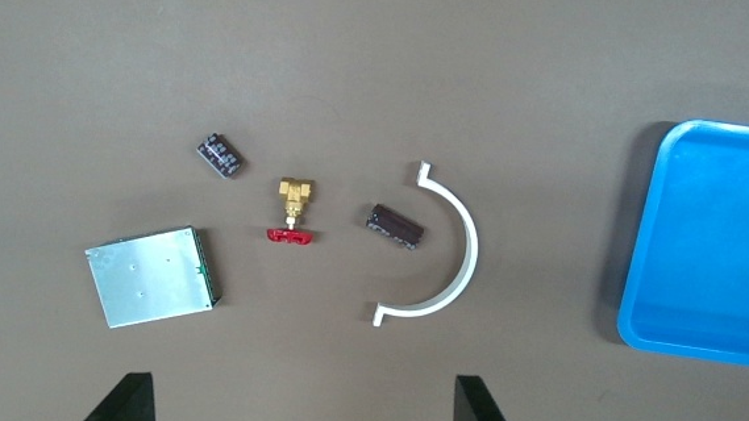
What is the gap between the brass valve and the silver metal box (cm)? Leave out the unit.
9.9
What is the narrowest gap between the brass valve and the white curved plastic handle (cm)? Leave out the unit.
11.2
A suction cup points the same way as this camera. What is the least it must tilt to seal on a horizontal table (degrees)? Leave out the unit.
10
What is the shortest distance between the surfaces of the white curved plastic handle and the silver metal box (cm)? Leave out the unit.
18.0
